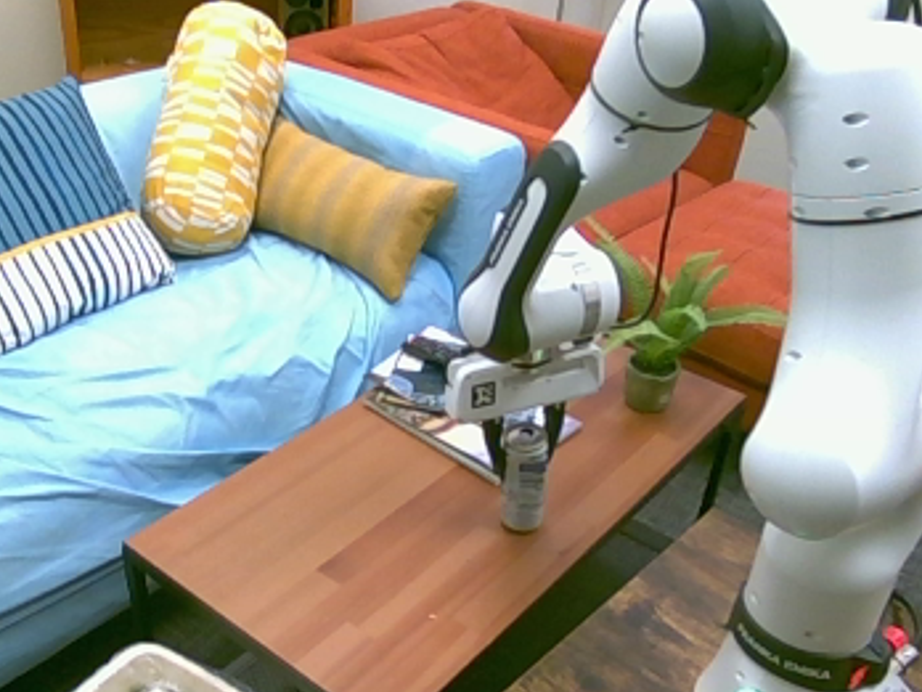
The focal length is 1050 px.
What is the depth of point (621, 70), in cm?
87.8
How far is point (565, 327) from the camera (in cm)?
108.0
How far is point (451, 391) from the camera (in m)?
1.240
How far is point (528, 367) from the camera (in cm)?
122.8
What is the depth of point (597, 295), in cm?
108.4
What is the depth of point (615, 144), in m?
0.913
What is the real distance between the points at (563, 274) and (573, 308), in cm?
3.7
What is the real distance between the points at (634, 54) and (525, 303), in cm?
26.2
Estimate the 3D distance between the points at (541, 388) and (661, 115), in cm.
43.7
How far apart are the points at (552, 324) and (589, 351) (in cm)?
19.3
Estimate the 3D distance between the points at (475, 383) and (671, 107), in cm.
42.9
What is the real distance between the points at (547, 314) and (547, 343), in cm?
3.4
